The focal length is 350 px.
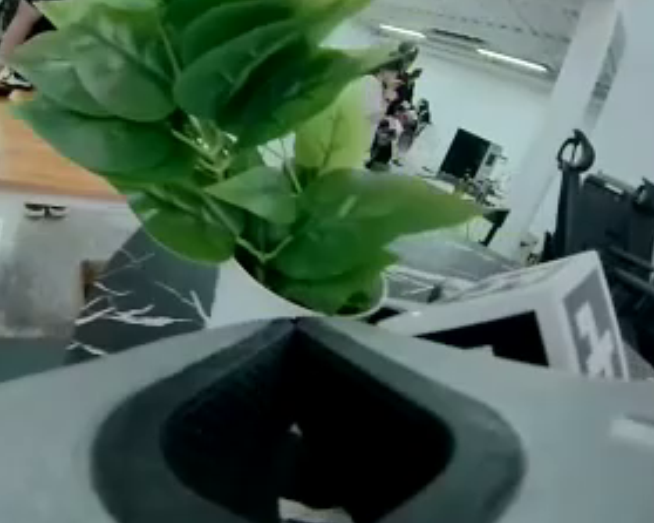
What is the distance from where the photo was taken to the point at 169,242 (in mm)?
181

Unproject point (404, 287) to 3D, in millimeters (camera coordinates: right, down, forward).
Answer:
(95, 33, 448)

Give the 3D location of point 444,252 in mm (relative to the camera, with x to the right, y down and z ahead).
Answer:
(202, -11, 613)

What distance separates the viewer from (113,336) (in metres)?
0.223

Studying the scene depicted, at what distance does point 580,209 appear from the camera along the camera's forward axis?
2.424 metres

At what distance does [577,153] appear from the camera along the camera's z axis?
4.167ft

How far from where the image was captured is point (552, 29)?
11.212 ft

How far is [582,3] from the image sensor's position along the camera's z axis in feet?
7.509

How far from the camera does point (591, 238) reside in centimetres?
232.2

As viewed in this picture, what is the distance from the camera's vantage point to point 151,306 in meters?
0.255

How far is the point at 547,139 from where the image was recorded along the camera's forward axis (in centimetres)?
241.2
